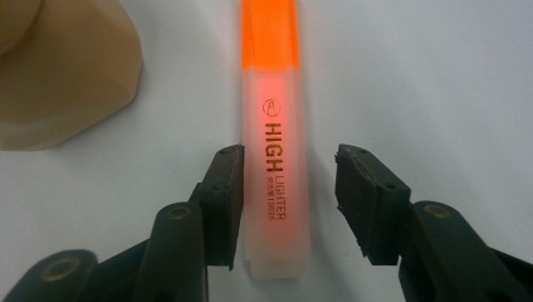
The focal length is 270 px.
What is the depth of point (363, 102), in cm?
12.2
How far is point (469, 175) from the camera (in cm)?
12.0
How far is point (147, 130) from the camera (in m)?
0.117
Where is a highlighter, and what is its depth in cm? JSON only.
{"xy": [277, 204], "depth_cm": 10.1}
